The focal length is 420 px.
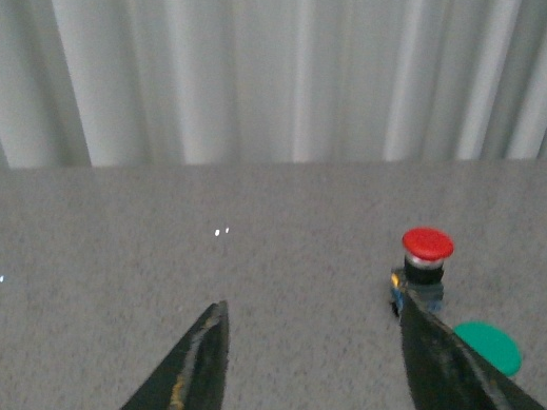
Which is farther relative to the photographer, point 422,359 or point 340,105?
point 340,105

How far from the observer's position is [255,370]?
30.6cm

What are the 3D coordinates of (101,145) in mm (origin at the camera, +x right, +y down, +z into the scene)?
(-248, -85, 608)

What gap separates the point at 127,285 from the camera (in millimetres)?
392

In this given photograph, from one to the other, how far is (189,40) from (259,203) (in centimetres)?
23.1

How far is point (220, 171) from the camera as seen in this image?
0.619m

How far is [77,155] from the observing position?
25.22 inches

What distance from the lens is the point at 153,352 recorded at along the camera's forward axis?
0.320 metres

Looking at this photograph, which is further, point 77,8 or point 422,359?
point 77,8

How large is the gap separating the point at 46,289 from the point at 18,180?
0.283 m

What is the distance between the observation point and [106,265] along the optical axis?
1.372ft

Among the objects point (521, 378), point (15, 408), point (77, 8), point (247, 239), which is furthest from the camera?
point (77, 8)

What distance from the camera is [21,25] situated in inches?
21.51

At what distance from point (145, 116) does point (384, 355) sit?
468 mm

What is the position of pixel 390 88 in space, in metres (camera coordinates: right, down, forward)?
(0.162, -0.162, 0.591)

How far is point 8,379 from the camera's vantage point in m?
0.298

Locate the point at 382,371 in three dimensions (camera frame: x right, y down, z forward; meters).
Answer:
(0.080, 0.122, 0.304)

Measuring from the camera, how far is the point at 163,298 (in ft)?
1.231

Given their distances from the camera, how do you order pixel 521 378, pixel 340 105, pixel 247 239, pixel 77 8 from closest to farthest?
pixel 521 378 < pixel 247 239 < pixel 77 8 < pixel 340 105

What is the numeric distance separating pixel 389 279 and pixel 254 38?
14.22 inches

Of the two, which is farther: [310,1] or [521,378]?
[310,1]

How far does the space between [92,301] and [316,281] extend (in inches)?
8.08

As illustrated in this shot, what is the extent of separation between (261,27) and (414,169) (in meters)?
0.293
